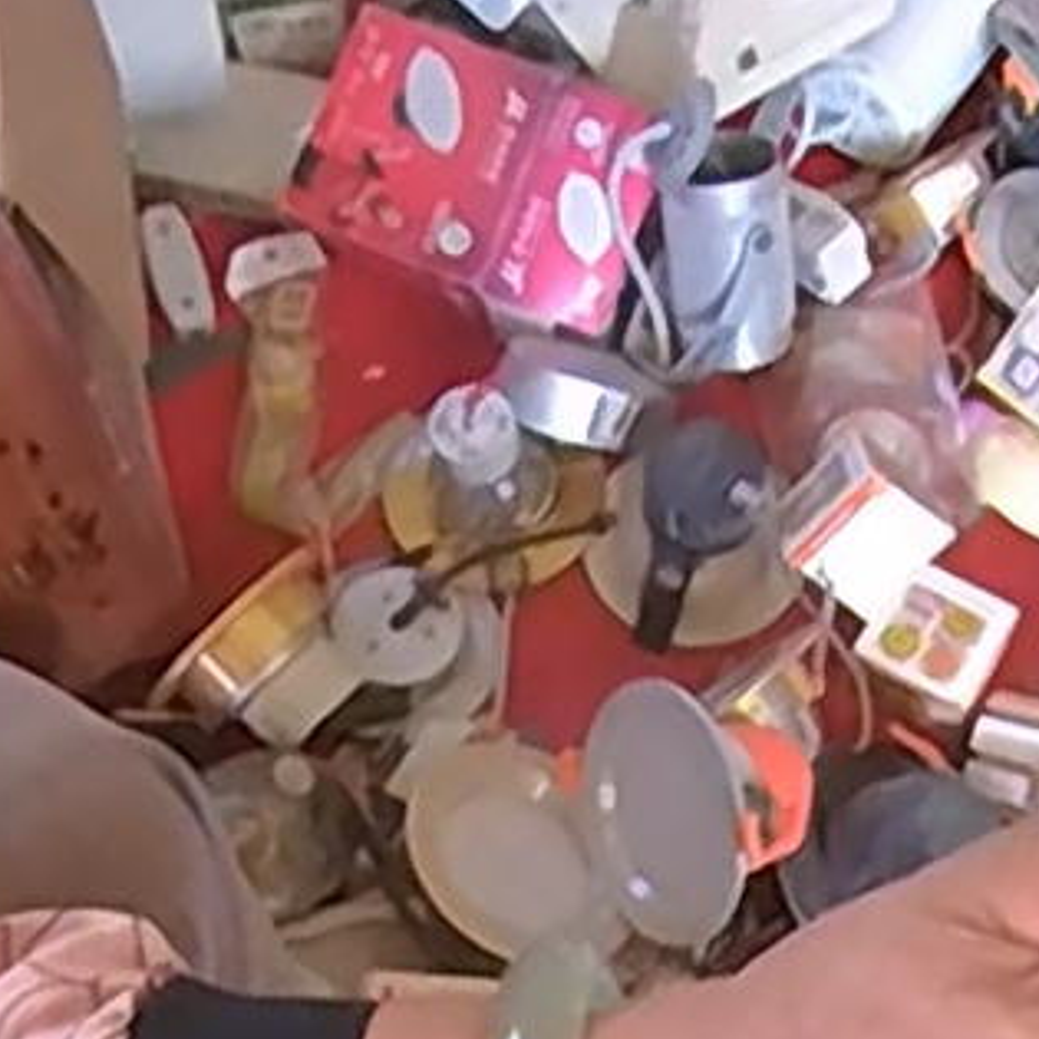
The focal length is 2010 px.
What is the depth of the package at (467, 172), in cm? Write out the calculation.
Opposite edges: (315, 117), (636, 238)
Actual span ≈ 15.3 cm
Span in pixels = √((636 − 315)² + (238 − 117)²) = 343 px
Distance = focal length × actual span ÷ span in pixels = 2010 × 15.3 ÷ 343 = 89.7 cm
